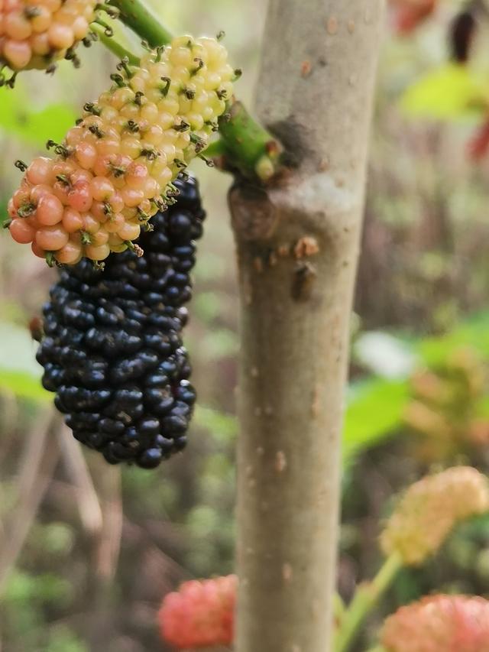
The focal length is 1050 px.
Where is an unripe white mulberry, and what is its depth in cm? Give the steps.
Position in the image: (123, 154)
Opposite edges: (34, 253), (222, 47)
Span in the image = √((222 − 34)² + (253 − 47)²) = 279 px
Physical span ≈ 2.7 cm
Depth = focal length × physical span / span in the image = 1050 × 2.7 / 279 = 10.2 cm
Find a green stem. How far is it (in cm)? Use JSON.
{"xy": [248, 143], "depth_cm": 11.5}
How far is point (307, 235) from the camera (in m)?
0.121
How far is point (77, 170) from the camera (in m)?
0.101
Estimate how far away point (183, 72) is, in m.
0.103
